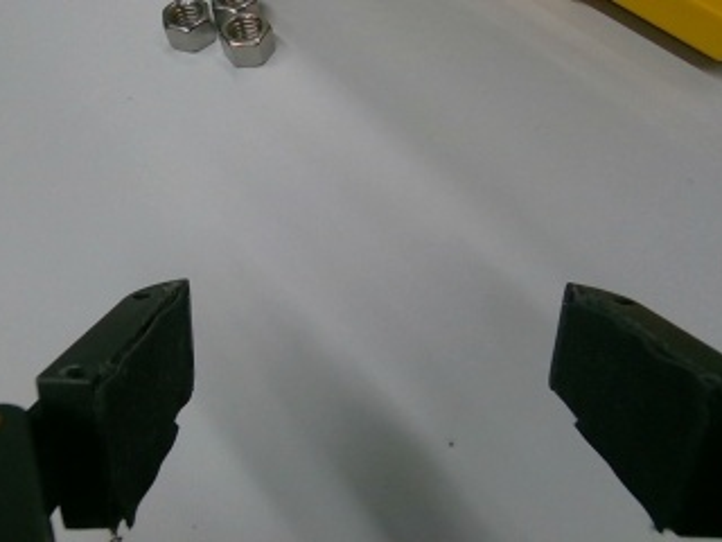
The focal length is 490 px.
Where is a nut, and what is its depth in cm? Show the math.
Position in the image: (247, 30)
Edge pixels: (222, 40), (274, 40)
Size in pixels = 274 - 222 = 52 px
True size: about 2.2 cm
Depth = focal length * true size / size in pixels = 490 * 2.2 / 52 = 20.7 cm
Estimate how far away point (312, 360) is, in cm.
15.7
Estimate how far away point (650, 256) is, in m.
0.16
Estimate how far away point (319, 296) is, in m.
0.17
